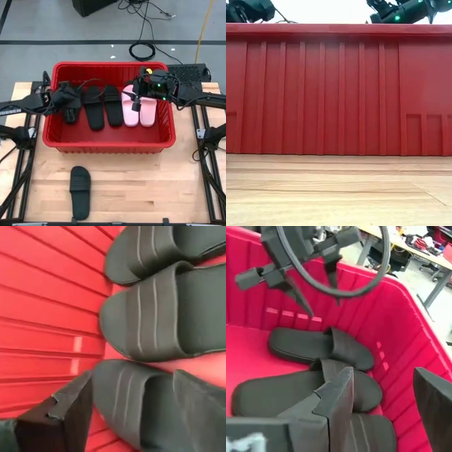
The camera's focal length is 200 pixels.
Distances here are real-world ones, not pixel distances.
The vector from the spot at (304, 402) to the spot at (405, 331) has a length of 0.348 m.
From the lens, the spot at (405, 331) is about 0.384 m away.
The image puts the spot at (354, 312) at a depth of 0.467 m.
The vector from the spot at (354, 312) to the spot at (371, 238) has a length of 2.204 m.
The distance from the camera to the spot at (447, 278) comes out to 2.557 m.
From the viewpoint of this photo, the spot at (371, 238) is 2.340 m away.
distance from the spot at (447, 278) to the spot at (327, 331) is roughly 2.656 m
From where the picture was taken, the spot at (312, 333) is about 0.479 m away.
